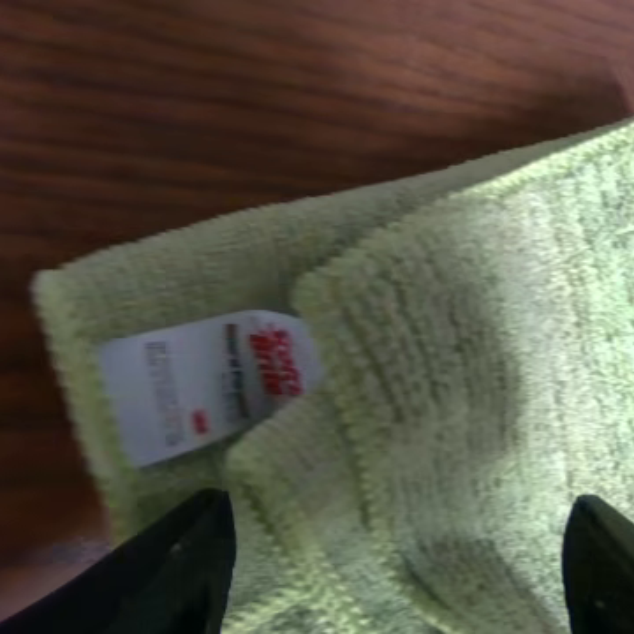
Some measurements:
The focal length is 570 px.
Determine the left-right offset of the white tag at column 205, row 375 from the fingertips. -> 30mm to the left.
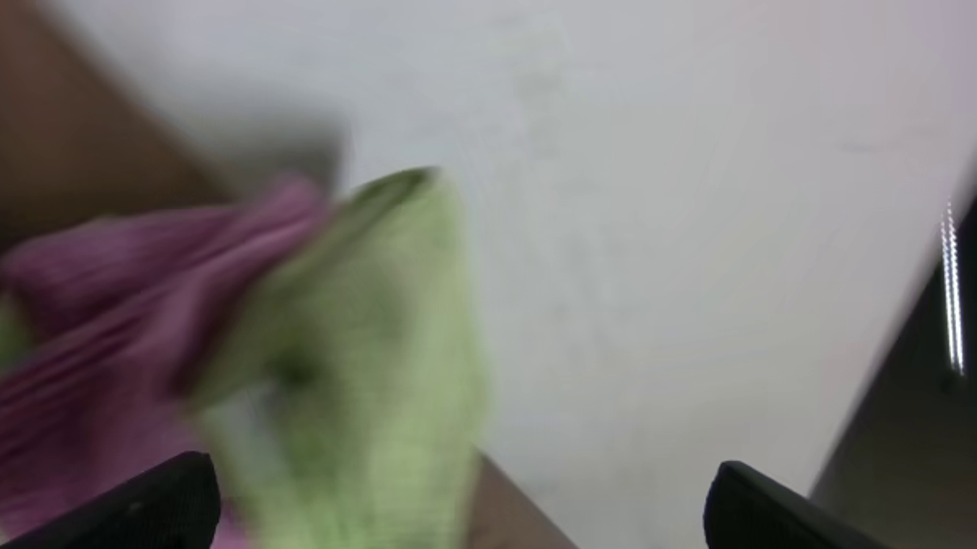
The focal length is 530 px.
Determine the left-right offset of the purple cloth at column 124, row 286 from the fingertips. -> 103mm to the left.
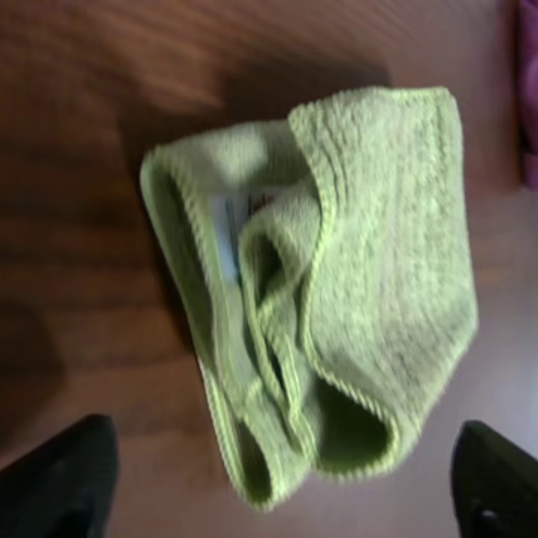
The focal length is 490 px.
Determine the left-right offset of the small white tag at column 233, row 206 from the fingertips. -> 11mm to the left.
